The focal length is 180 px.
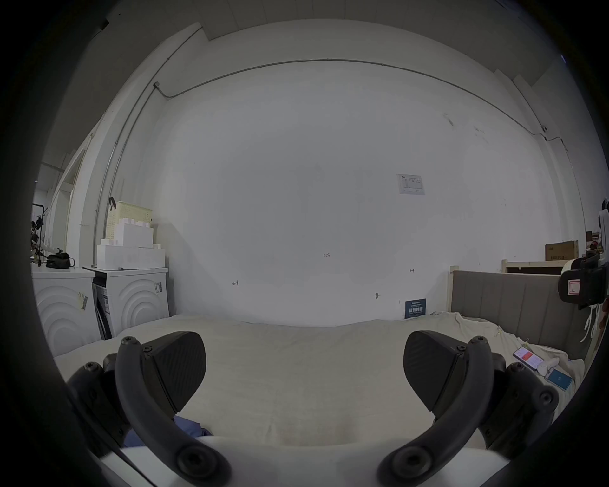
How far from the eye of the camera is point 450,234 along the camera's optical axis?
1.099m

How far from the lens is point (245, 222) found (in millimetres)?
1232

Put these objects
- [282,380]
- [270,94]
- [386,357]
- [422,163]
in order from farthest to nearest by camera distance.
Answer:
[270,94] → [422,163] → [386,357] → [282,380]

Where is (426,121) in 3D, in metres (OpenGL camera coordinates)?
(1.149, 1.163, -1.181)

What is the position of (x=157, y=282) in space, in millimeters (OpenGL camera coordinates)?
(-1098, -282, -1024)

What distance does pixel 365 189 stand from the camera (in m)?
1.185

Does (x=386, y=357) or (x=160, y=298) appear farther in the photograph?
(x=160, y=298)

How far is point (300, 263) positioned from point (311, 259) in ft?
0.250

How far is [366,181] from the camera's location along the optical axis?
3.902ft

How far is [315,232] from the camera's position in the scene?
118.8cm

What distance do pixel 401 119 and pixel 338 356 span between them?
1.845 m

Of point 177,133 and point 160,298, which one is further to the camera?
point 177,133

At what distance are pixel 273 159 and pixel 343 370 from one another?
4.511 ft

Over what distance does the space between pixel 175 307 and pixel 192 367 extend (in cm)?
165.3

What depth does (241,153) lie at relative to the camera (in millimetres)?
1284

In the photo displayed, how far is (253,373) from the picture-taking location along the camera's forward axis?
53.4 centimetres

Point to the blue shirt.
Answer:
(187, 429)

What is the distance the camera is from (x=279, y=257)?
46.94 inches

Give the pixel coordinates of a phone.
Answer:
(526, 358)
